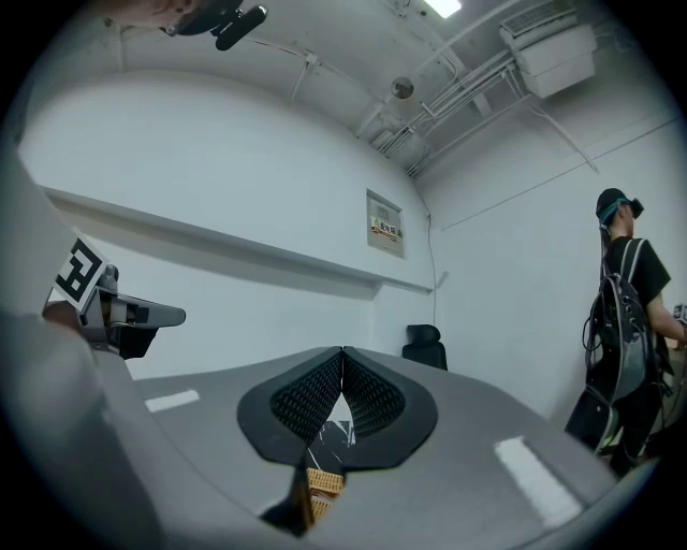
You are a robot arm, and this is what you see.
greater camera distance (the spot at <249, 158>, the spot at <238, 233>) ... The spot at <249, 158>.
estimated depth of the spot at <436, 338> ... 113.5 cm.
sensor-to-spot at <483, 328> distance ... 103.1 cm.
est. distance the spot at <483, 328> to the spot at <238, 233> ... 178.5 cm.
